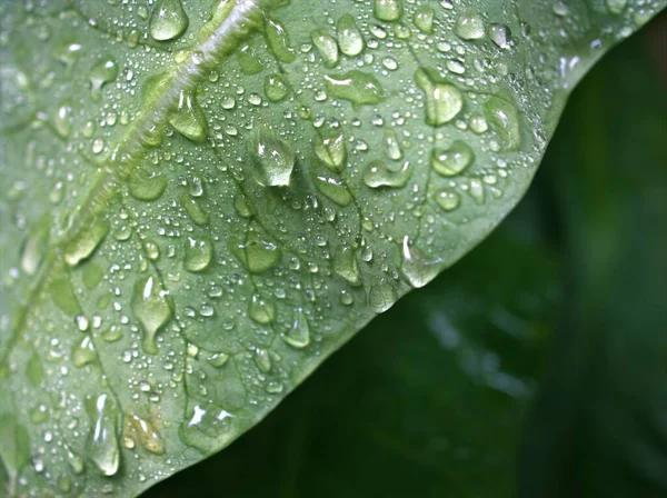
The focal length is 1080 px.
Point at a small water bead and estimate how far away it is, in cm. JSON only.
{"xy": [103, 435], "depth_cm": 14.2}
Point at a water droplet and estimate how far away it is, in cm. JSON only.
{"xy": [150, 309], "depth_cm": 13.9}
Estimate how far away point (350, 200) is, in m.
0.13
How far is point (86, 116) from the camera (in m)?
0.15
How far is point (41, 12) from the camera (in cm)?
16.0
